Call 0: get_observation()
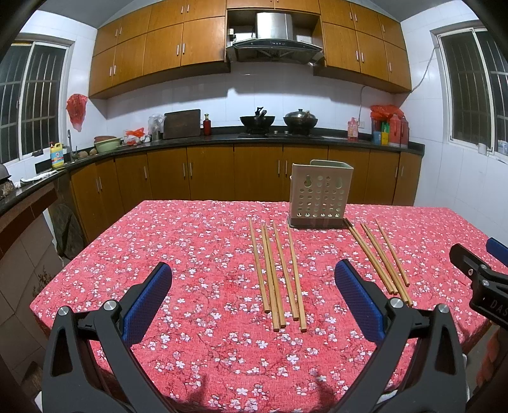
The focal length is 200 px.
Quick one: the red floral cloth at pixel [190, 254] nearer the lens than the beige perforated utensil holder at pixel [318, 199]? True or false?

true

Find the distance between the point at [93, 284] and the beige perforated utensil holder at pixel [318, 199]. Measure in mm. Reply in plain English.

distance from the point at [93, 284] to the beige perforated utensil holder at pixel [318, 199] is roughly 468 mm

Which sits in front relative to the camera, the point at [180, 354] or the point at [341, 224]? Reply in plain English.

Between the point at [180, 354] and the point at [341, 224], the lens is nearest to the point at [180, 354].

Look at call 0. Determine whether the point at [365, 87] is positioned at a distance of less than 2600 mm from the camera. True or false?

true

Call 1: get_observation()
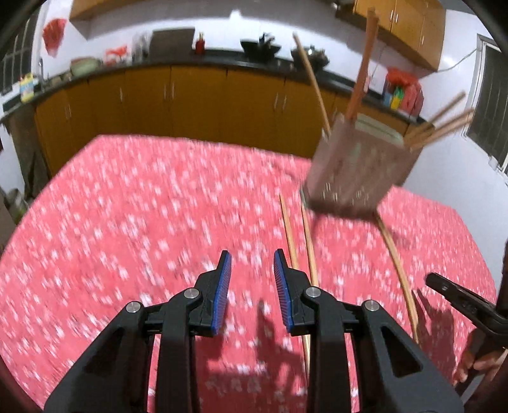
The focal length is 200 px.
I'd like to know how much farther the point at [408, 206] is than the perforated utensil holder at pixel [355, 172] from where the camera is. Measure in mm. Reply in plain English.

Behind the perforated utensil holder at pixel [355, 172], at a greater camera distance, sits the point at [408, 206], by 136 mm.

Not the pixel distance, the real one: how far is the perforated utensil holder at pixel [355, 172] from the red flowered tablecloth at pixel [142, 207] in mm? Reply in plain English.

The perforated utensil holder at pixel [355, 172] and the red flowered tablecloth at pixel [142, 207] sit about 281 mm from each other.

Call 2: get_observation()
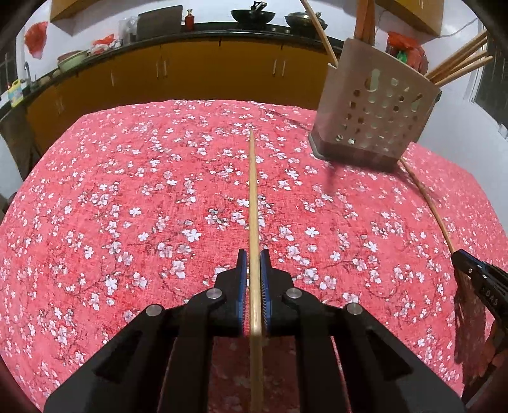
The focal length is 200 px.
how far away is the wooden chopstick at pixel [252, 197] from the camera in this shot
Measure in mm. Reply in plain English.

Seen from the camera, the wooden chopstick at pixel [252, 197] lies at a depth of 149 mm.

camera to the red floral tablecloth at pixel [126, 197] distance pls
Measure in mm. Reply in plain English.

Measured from the camera, the red floral tablecloth at pixel [126, 197] is 151 mm away.

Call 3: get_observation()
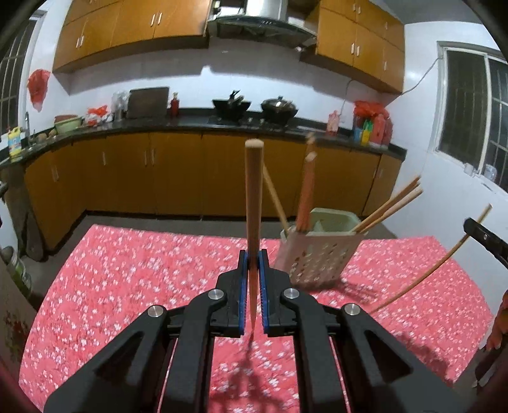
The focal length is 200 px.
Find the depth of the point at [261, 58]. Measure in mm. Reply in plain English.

The range from the camera to the point at [261, 58] is 1453 mm.

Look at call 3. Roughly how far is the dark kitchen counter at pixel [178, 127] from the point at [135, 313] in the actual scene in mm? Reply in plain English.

Measured point to point, the dark kitchen counter at pixel [178, 127] and the point at [135, 313] are 1206 mm apart.

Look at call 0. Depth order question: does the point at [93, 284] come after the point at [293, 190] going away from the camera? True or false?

false

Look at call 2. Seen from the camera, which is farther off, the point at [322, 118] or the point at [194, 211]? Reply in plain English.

Comparing the point at [194, 211] and the point at [322, 118], the more distant object is the point at [322, 118].

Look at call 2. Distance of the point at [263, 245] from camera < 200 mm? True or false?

true

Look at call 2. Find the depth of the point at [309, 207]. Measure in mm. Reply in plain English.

Along the camera's viewing axis, the point at [309, 207] is 165 mm out.

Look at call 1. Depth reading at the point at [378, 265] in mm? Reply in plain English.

Measured from the camera, the point at [378, 265] is 225 mm away.

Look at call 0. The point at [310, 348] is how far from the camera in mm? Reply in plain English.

From the lens, the point at [310, 348] is about 170 mm away.

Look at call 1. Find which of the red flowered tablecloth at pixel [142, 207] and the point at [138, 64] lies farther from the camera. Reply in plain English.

Of the two, the red flowered tablecloth at pixel [142, 207] and the point at [138, 64], the farther is the point at [138, 64].

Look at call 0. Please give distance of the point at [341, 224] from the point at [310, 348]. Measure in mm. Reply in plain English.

The Euclidean distance from the point at [341, 224] to the point at [310, 348] measures 318 mm.

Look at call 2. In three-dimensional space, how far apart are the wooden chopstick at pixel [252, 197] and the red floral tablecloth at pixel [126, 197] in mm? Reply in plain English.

The estimated distance from the red floral tablecloth at pixel [126, 197] to the wooden chopstick at pixel [252, 197] is 114 mm.

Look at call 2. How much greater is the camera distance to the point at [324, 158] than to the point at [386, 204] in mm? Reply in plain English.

With the point at [386, 204] set to zero depth, the point at [324, 158] sits at 35 mm.

